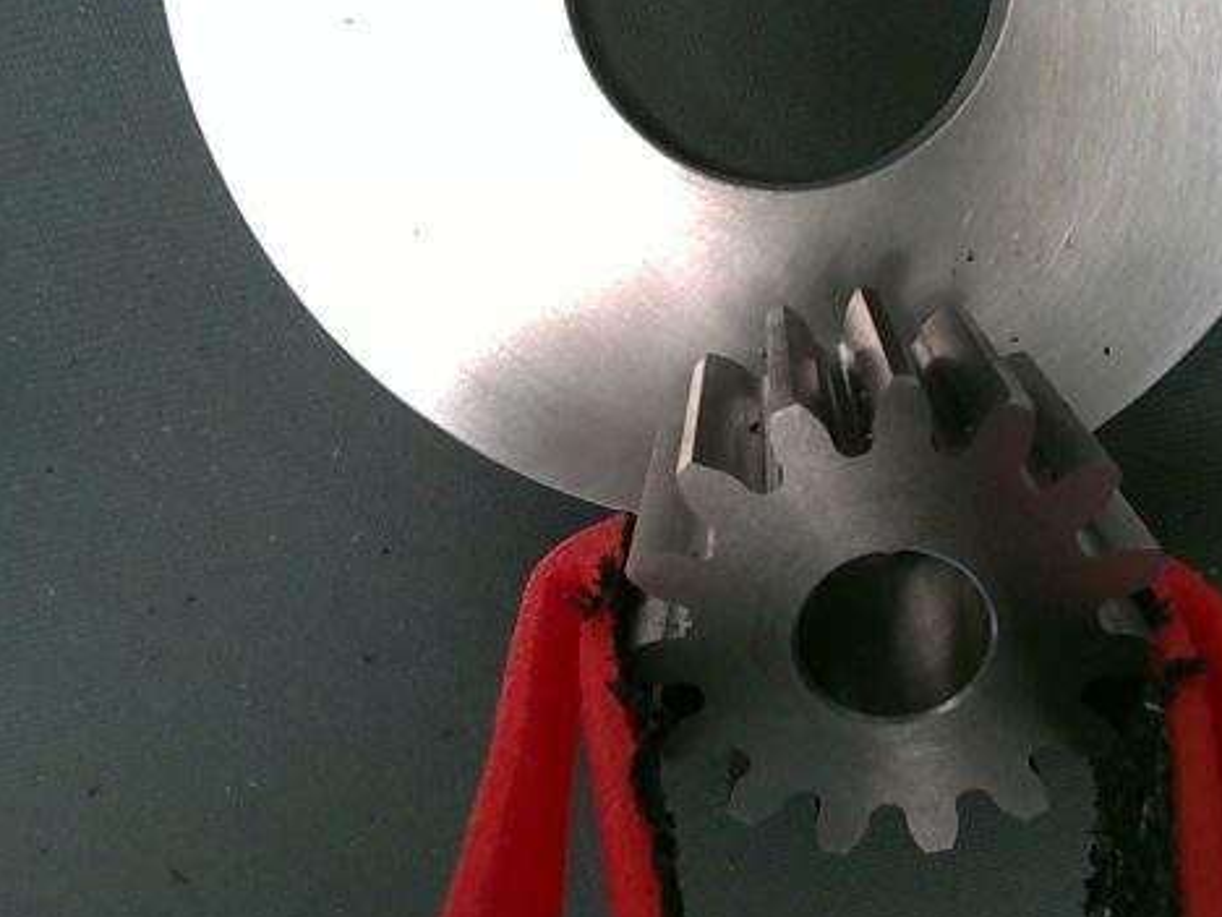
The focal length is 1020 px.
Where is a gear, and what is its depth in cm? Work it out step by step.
Position in the image: (889, 565)
Endpoints: (641, 515), (1144, 646)
Apparent size = √((1144 − 641)² + (646 − 515)²) = 520 px
Real size ≈ 4.1 cm
Depth = focal length × real size ÷ apparent size = 1020 × 4.1 ÷ 520 = 8.0 cm
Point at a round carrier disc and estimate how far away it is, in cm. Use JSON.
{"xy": [528, 267], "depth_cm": 11.9}
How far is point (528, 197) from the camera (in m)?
0.12
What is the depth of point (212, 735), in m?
0.14
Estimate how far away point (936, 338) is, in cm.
9.5
